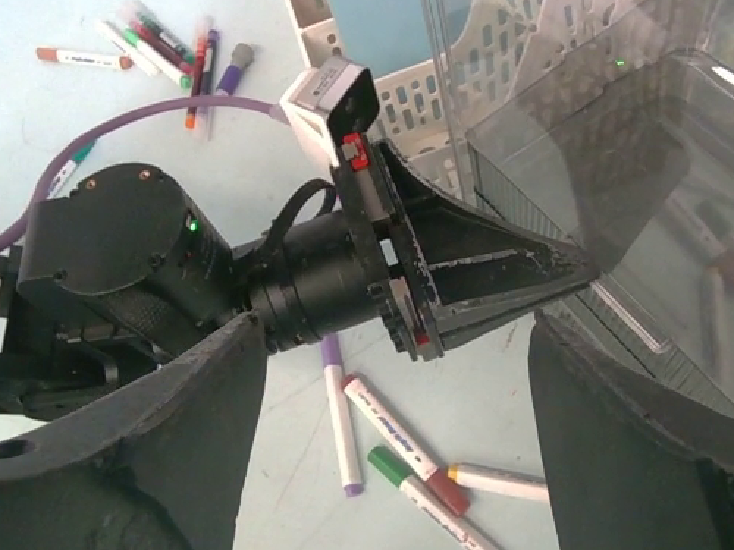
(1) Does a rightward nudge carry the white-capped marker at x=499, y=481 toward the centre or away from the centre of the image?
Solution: away from the centre
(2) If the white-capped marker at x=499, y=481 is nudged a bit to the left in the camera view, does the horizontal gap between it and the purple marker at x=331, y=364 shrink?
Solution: yes
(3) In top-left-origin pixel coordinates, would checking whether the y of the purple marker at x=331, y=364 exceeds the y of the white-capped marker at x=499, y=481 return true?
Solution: no
